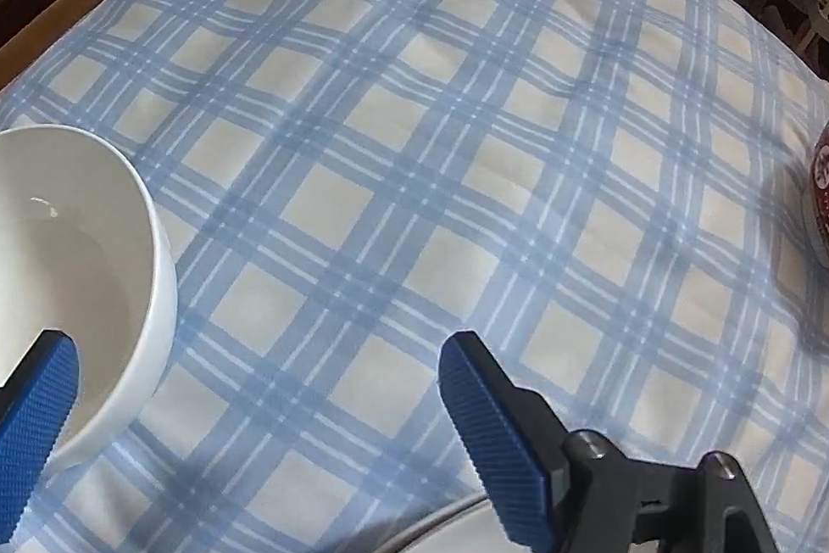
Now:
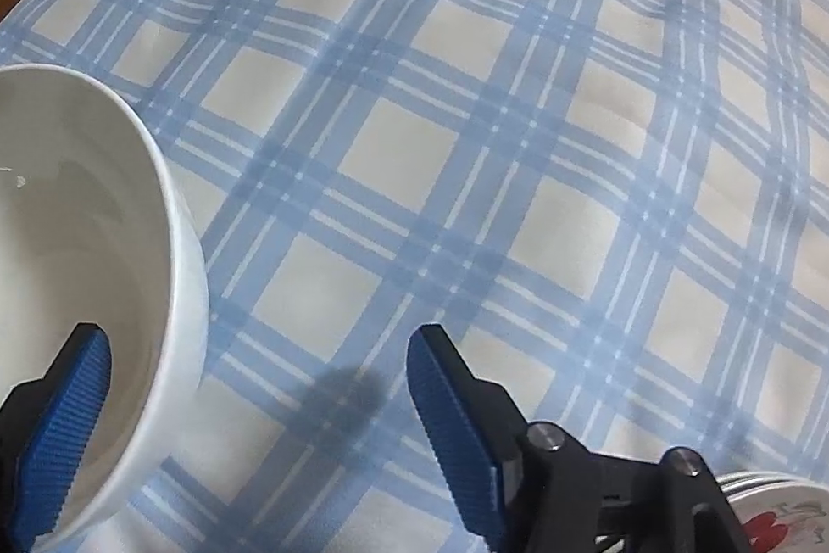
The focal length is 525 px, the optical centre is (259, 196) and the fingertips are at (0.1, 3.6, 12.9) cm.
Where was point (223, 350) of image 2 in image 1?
[187, 345]
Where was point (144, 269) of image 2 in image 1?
[132, 285]
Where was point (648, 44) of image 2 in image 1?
[547, 120]
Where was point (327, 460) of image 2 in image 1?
[259, 429]
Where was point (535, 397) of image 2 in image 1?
[419, 391]
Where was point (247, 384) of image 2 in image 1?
[202, 371]
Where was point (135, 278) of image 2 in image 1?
[125, 291]
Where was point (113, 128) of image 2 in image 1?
[118, 176]
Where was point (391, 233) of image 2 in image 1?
[315, 264]
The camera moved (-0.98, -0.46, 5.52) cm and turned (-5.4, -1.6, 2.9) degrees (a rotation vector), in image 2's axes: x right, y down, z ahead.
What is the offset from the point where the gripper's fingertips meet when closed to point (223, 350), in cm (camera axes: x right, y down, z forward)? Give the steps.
Same point in image 1: (187, 345)
Lens distortion: small
With the camera's turn undone = (187, 345) rotated by (5.4, 1.6, -2.9) degrees = (210, 295)
Shift in y = 295 - 350 = -55 px
Pixels from centre = 295 - 196 = 99 px
Depth = (focal length * move down - pixels from centre * move ahead) / shift = (525 * (-0.46) - 99 * 5.52) / (-55) = (-241.5 - 546.48) / (-55) = -787.98 / (-55) = 14.3 cm
Right of the camera = (x - centre x) * depth / focal length = (223 - 259) * 14.3 / 525 = -1.0 cm
Down from the camera = (y - centre y) * depth / focal length = (350 - 196) * 14.3 / 525 = 4.2 cm
From the fingertips = (right, down, depth) - fingertips = (-1.0, 4.2, 14.3) - (0.1, 3.6, 12.9) = (-1.1, 0.6, 1.4) cm
Would the fingertips close on that exact spot? maybe
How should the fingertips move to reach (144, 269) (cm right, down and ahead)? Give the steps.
Same point in image 1: (132, 285)
Lens distortion: too large to triangulate
Depth: about 15.4 cm
Right of the camera = (x - centre x) * depth / focal length = (144 - 259) * 15.4 / 525 = -3.4 cm
Down from the camera = (y - centre y) * depth / focal length = (269 - 196) * 15.4 / 525 = 2.1 cm
From the fingertips = (right, down, depth) - fingertips = (-3.4, 2.1, 15.4) - (0.1, 3.6, 12.9) = (-3.5, -1.5, 2.5) cm
Would the fingertips close on that exact spot? no
